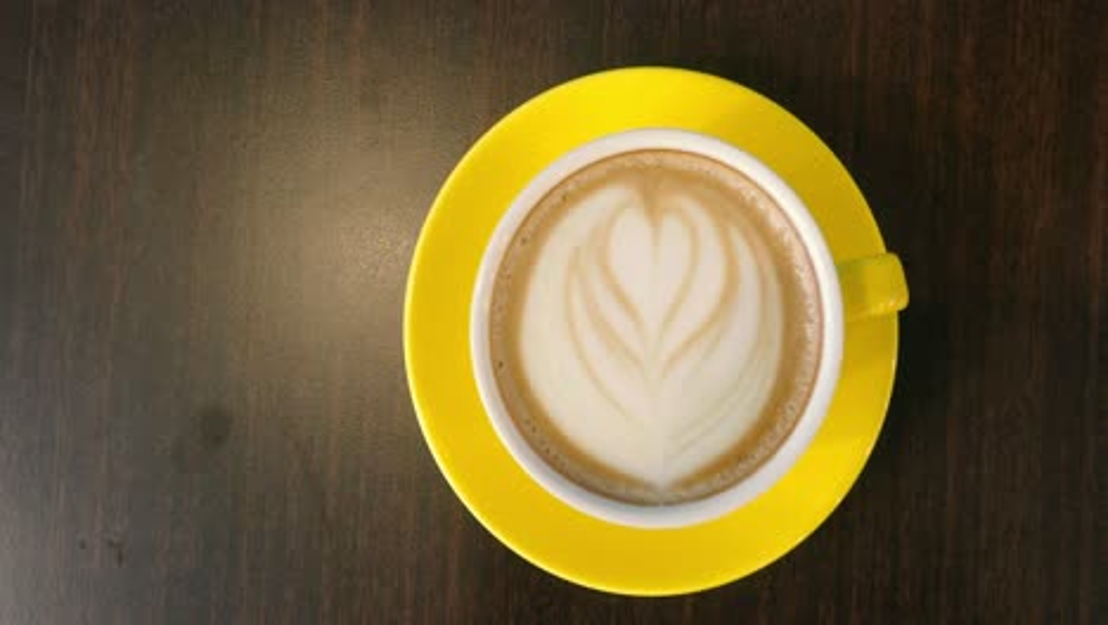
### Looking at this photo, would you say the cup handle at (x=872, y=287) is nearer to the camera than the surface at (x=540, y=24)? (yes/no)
Yes.

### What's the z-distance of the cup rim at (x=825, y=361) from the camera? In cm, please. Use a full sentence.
The camera sees the cup rim at (x=825, y=361) at a depth of 41.2 cm.

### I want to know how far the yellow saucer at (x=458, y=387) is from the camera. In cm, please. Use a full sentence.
The distance from the camera to the yellow saucer at (x=458, y=387) is 44.1 cm.

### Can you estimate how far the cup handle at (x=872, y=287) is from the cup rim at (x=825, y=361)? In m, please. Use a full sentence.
Taking depth into account, the cup rim at (x=825, y=361) and the cup handle at (x=872, y=287) are 0.024 m apart.

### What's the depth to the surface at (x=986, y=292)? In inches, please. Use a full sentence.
The distance from the camera to the surface at (x=986, y=292) is 18.6 in.

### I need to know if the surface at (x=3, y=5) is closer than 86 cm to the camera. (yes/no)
Yes.

